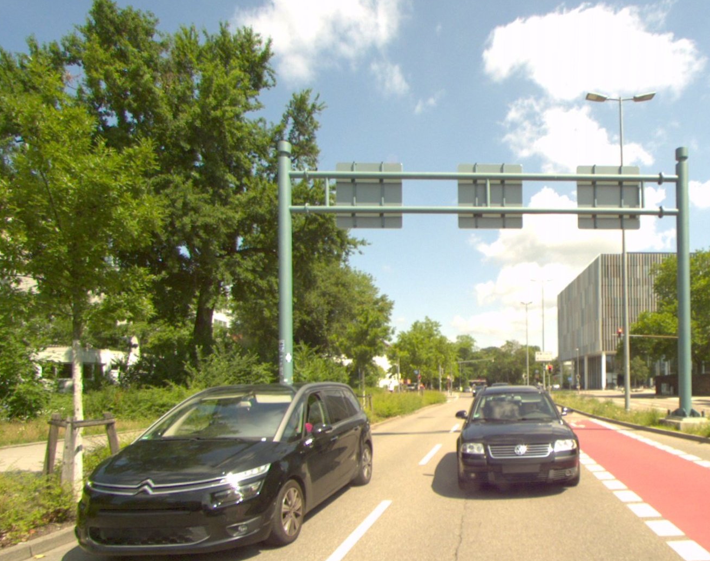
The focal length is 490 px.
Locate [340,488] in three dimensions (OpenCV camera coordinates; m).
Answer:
(-0.19, 2.68, 6.28)

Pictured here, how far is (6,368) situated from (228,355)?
10895 millimetres

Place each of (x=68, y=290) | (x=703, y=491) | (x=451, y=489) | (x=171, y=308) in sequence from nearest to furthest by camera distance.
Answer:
(x=703, y=491)
(x=451, y=489)
(x=68, y=290)
(x=171, y=308)

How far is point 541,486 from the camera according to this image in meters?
5.44

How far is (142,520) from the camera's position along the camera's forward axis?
14.0 feet

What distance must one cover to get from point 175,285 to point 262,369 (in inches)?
200

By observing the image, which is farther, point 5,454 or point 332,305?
point 332,305

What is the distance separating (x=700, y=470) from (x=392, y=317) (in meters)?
39.3

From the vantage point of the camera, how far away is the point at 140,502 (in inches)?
174

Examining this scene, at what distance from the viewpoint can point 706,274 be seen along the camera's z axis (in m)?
46.5

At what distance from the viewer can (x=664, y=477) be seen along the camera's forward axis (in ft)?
21.2

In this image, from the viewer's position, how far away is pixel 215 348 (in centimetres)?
2420

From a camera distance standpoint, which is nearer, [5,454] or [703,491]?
[703,491]

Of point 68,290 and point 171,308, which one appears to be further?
point 171,308

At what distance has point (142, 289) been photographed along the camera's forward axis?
26.4 feet

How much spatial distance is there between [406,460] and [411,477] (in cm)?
175

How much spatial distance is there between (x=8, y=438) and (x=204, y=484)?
466 inches

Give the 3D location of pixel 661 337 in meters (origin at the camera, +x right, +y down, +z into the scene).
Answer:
(30.01, 4.92, 43.02)

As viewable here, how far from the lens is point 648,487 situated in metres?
5.95

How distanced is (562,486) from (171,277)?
22438 millimetres

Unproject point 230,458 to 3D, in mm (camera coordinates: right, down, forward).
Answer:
(-1163, 1727, 4980)

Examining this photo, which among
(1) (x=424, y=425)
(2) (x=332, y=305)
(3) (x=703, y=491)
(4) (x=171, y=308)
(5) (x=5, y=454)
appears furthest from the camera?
(2) (x=332, y=305)

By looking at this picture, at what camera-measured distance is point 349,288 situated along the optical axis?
3899 cm
